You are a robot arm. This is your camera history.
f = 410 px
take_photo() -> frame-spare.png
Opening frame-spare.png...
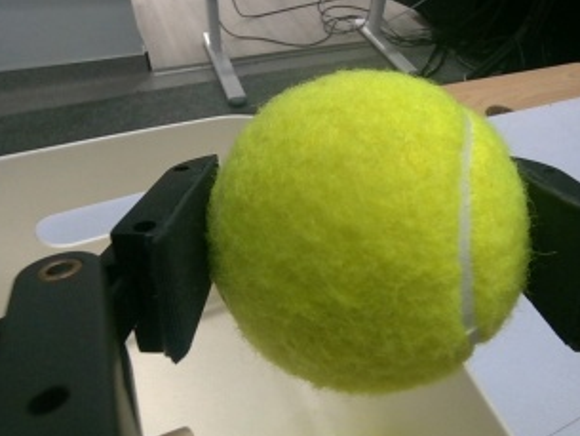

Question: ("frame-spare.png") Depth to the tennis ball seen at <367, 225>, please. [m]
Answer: 0.070 m

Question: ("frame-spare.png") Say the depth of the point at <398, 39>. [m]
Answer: 2.053 m

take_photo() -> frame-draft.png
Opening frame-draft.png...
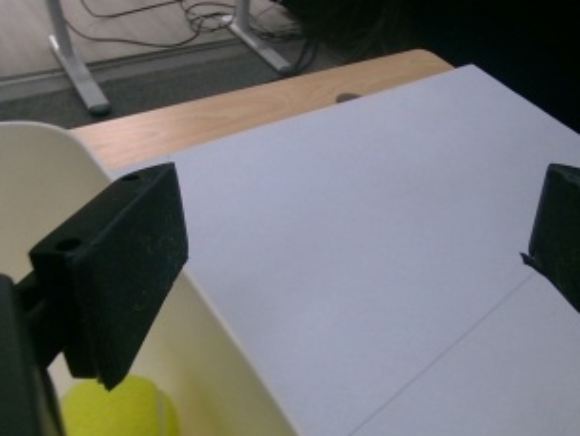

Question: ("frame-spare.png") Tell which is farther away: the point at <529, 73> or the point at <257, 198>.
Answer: the point at <529, 73>

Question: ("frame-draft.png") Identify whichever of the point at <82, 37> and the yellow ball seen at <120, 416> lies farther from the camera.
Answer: the point at <82, 37>

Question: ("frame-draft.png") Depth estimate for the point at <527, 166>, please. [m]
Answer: 0.490 m

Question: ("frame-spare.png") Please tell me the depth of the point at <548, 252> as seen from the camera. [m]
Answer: 0.086 m

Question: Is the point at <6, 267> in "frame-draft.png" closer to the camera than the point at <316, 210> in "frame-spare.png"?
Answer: no

